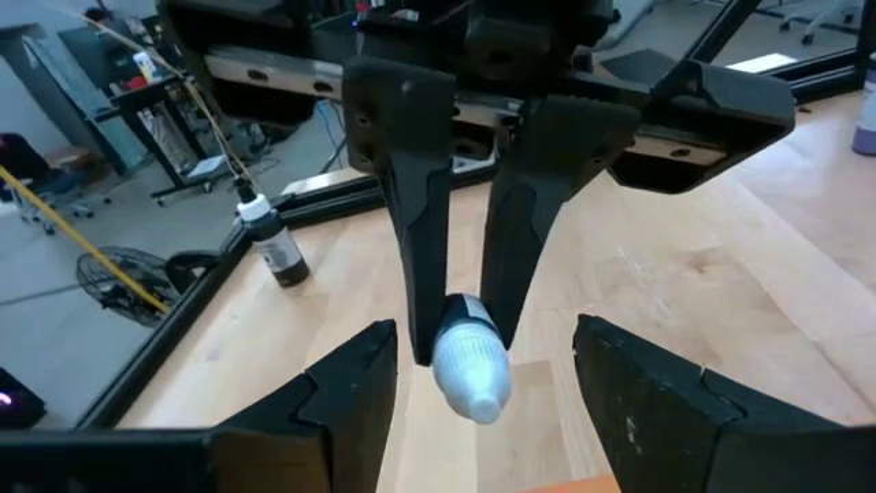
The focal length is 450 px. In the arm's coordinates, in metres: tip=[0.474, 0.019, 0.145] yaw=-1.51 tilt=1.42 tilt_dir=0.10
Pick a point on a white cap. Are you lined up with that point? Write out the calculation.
White cap: pixel (470, 356)
Spot straight below the gripper: (482, 328)
Offset right in the image ≈ -0.003 m
Offset up in the image ≈ -0.014 m
Image right, in the arm's axes = (cos(yaw), sin(yaw)) = (cos(-1.51), sin(-1.51)) = (0.061, -0.998)
Image up, in the arm's axes = (-sin(yaw), cos(yaw)) = (0.998, 0.061)
Move = offset right · image right + offset up · image up = -0.003 · (0.061, -0.998) + (-0.014) · (0.998, 0.061) = (-0.014, 0.002) m
Target = tip + move = (0.474, 0.019) + (-0.014, 0.002) = (0.460, 0.021) m
Length of the move = √((-0.014)² + 0.002²) = 0.014 m
Lined up (within 0.02 m)? 0.014 < 0.02, so yes
